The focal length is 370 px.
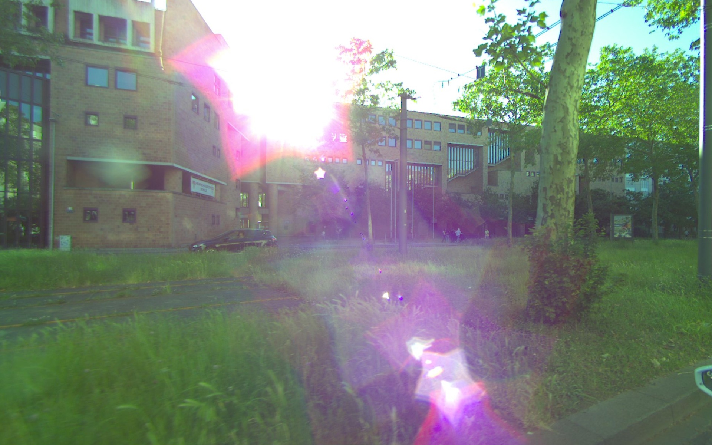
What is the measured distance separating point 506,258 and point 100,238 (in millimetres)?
27138

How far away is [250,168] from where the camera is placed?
5340cm

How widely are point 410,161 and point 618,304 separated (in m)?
58.9

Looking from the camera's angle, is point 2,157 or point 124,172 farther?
point 124,172

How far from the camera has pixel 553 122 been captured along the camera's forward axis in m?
4.74

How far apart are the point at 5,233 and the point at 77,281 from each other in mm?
22270

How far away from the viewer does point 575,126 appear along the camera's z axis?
4.78 metres

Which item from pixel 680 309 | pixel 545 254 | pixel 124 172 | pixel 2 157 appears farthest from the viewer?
pixel 124 172

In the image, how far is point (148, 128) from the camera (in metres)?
27.2

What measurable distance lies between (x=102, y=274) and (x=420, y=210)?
4122 cm

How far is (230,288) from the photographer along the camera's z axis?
8347 millimetres

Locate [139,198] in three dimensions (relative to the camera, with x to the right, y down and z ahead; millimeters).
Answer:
(-16202, -1929, 27045)

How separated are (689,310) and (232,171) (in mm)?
43240

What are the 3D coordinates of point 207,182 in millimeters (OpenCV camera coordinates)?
(-14663, -4014, 35407)

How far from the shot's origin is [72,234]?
2573 cm

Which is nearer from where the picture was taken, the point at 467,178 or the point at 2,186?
the point at 2,186

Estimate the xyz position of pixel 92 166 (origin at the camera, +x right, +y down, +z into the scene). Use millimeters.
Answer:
(-20506, -4323, 28141)

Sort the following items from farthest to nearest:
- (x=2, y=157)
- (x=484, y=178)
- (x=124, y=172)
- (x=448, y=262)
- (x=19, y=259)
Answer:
(x=484, y=178)
(x=124, y=172)
(x=2, y=157)
(x=448, y=262)
(x=19, y=259)

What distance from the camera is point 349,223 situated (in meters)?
58.2

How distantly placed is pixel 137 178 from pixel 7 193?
1272 centimetres

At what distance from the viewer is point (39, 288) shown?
26.3ft

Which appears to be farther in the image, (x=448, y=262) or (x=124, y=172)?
(x=124, y=172)

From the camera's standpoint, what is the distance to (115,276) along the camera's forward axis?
969 cm
